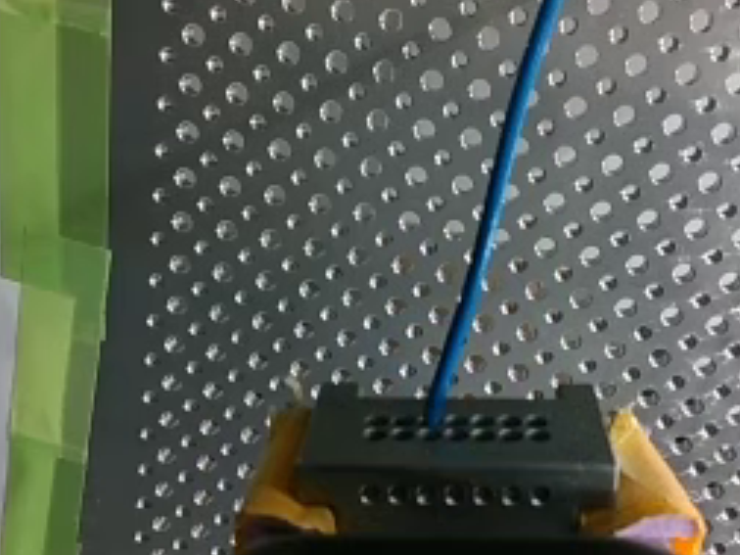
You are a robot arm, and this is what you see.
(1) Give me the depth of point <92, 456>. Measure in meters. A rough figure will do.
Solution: 0.45 m.
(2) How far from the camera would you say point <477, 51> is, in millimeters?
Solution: 359 mm.
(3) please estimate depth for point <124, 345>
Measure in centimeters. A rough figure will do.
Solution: 43 cm.
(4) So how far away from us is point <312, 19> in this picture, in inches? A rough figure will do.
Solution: 14 in.
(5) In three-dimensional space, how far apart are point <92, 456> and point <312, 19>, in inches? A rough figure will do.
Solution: 9 in.
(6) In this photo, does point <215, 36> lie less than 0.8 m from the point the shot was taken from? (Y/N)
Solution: Y.
